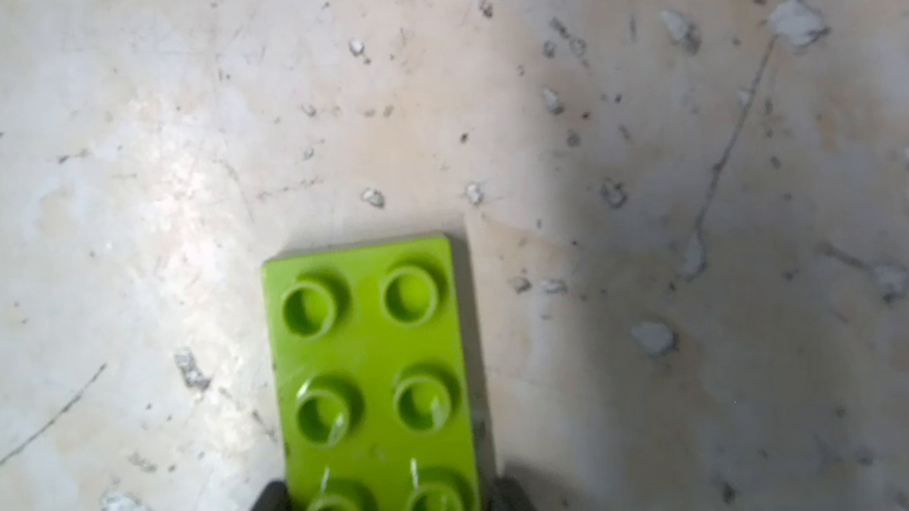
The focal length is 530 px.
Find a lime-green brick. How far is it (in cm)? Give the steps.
Location: (366, 344)
Edges: (286, 461), (472, 438)
Size in the image = √((472 - 286)² + (461 - 438)²) = 187 px
True size ≈ 3.1 cm
Distance = focal length · true size / size in the image = 530 · 3.1 / 187 = 8.8 cm
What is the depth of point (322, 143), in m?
0.095
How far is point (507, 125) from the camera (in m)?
0.095
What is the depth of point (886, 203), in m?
0.094
